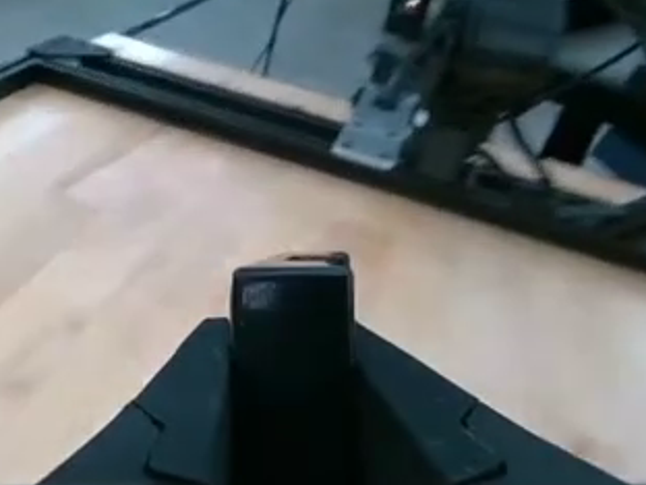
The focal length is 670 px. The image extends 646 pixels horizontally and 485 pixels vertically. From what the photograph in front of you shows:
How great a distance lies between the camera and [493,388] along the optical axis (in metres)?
0.384

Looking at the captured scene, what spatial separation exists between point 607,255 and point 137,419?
0.522 m

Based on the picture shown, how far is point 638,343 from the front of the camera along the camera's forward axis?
0.457m

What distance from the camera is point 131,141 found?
51.9 cm

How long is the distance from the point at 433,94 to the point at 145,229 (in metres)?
0.247

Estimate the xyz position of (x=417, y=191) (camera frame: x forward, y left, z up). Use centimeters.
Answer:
(54.3, -7.1, 4.0)

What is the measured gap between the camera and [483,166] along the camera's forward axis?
568 millimetres

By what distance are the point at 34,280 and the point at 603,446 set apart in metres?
0.312

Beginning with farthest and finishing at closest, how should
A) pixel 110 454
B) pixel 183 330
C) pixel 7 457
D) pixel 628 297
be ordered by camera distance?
pixel 628 297
pixel 183 330
pixel 7 457
pixel 110 454

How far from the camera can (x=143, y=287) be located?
1.238 feet

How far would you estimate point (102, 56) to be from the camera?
0.608m

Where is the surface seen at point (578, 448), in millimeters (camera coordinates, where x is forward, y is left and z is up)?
(363, -126, -103)

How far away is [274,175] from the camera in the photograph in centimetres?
52.9

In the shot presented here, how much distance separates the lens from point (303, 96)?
671mm

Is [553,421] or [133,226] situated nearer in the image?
[553,421]

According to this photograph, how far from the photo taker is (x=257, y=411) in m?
0.087

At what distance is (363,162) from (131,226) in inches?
8.02

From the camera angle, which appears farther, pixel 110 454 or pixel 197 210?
pixel 197 210

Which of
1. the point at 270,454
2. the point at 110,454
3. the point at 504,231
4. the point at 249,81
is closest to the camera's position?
the point at 110,454

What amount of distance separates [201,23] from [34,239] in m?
3.367

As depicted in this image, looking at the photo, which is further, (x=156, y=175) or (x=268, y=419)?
(x=156, y=175)

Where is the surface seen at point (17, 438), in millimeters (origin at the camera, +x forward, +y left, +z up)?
(273, 131, -84)
